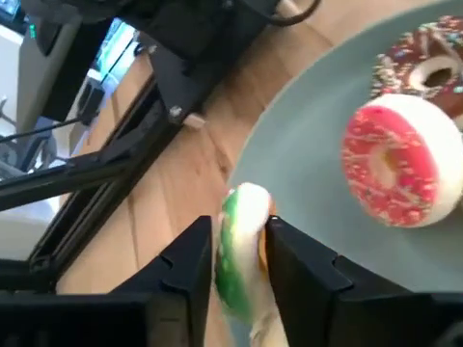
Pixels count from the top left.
[request] Turn this picture through a full turn: is the grey-green plate seen at (x=439, y=256) then on the left or right of it?
Options: right | left
[reply] right
[request] In an unaltered print of this photo, which half, left or right, should you tell a friend to check for the pink donut seen at (x=404, y=146)?
Options: left | right
[reply] right
